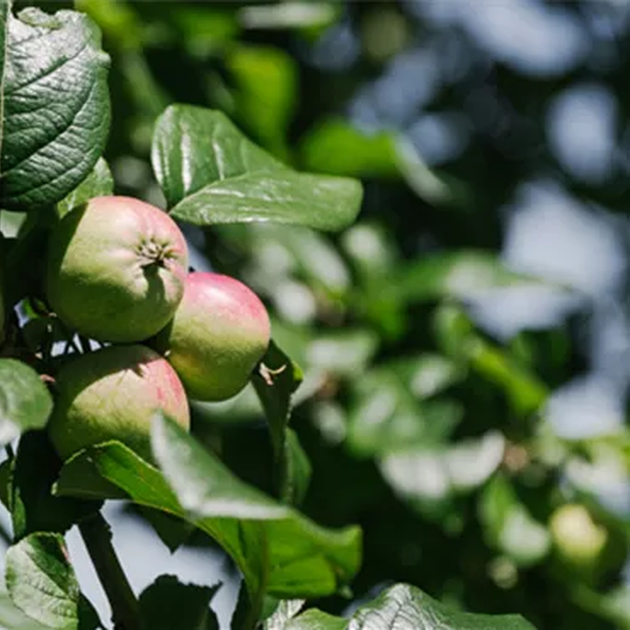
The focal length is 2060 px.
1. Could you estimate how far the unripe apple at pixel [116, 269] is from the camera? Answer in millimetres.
The z-distance from the camera to the unripe apple at pixel [116, 269] is 629 millimetres.
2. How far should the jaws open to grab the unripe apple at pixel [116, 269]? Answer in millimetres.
Width-wise, the unripe apple at pixel [116, 269] comes in at 44 millimetres.
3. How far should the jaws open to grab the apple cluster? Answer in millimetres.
Side to side, the width of the apple cluster is about 58 millimetres.
